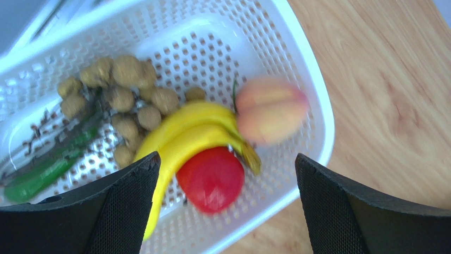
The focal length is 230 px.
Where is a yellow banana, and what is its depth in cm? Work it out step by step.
Pixel: (199, 112)
Edge pixels: (148, 134), (235, 116)
Apparent size = sqrt((235 - 148)^2 + (134 - 116)^2) = 89 px
Actual size: about 9.2 cm
Depth = focal length * actual size / apparent size = 230 * 9.2 / 89 = 23.8 cm
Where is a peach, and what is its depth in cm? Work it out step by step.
Pixel: (268, 89)
Edge pixels: (236, 97), (296, 86)
Apparent size = sqrt((296 - 236)^2 + (97 - 86)^2) = 61 px
Actual size: about 6.6 cm
Depth = focal length * actual size / apparent size = 230 * 6.6 / 61 = 24.9 cm
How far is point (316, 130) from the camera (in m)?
0.257
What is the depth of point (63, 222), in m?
0.063
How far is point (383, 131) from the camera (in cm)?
37.0
